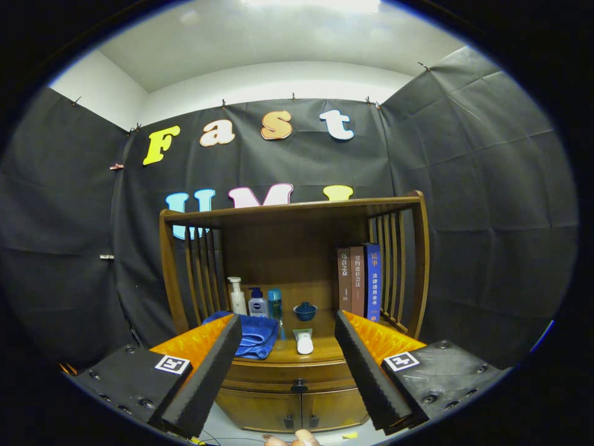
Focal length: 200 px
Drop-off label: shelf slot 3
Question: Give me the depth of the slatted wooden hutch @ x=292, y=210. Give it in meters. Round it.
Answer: 0.41 m

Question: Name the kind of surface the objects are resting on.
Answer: They are resting on a wooden shelf.

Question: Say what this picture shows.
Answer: A fisheye view of a two-jawed gripper facing a piece of wooden furniture that holds books, bottles and a blue cloth.

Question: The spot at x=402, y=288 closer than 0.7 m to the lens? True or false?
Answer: true

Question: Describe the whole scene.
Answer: A wooden unit with slatted sides stands in front of walls covered in black sheeting, with large colourful letters fixed above it. On its shelf are a few bottles, a small dark blue bowl, a white tube, a crumpled blue cloth and some upright books. Two dark gripper jaws with orange inner parts and black-and-white markers reach in from the bottom.

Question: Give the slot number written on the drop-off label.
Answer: The label gives slot 3.

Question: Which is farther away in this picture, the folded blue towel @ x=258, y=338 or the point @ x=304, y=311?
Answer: the point @ x=304, y=311

